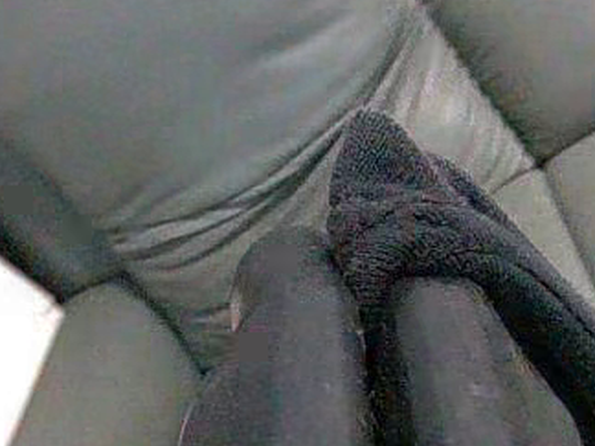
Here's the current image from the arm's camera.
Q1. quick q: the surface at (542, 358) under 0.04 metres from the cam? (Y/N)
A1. N.

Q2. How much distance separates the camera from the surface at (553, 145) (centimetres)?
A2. Somewhere near 81.6 centimetres.

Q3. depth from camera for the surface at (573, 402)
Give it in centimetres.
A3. The camera is 8.4 centimetres from the surface at (573, 402).

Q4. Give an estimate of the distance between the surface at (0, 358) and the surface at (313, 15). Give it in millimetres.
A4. Estimated: 575 millimetres.

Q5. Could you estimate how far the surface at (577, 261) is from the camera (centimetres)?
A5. About 68.3 centimetres from the camera.

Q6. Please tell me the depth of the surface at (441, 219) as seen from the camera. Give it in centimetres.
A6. Close to 8.2 centimetres.

